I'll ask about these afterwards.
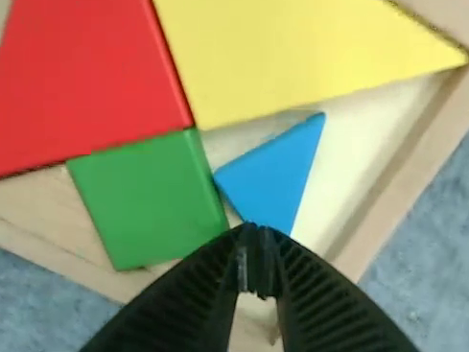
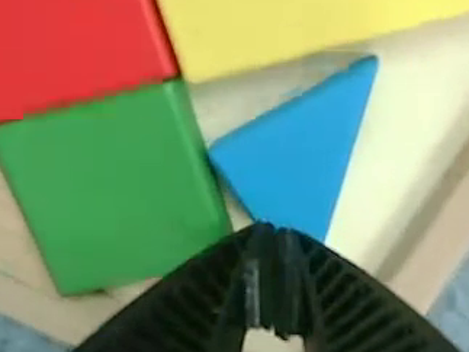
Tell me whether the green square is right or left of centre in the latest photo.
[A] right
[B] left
[B] left
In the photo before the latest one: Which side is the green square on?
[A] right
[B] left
[B] left
